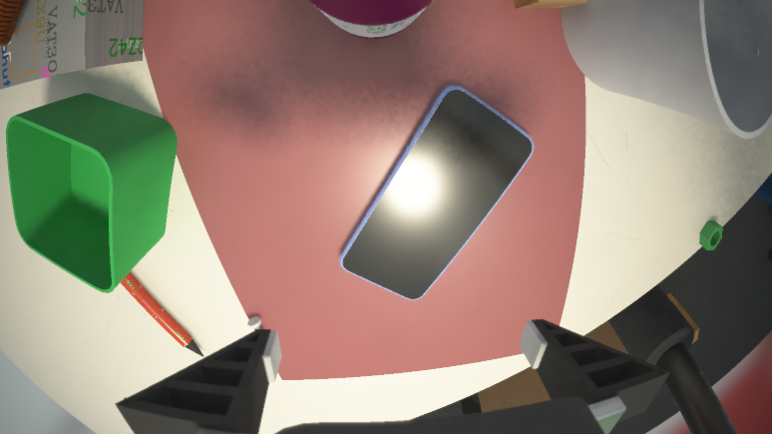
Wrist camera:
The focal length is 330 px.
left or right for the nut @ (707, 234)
right

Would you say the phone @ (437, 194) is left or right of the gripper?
right

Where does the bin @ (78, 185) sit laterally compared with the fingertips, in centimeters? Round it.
25 to the left

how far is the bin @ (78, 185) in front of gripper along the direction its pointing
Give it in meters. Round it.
0.13

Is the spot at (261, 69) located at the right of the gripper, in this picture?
no

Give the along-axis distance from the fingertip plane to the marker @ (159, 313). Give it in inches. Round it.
5

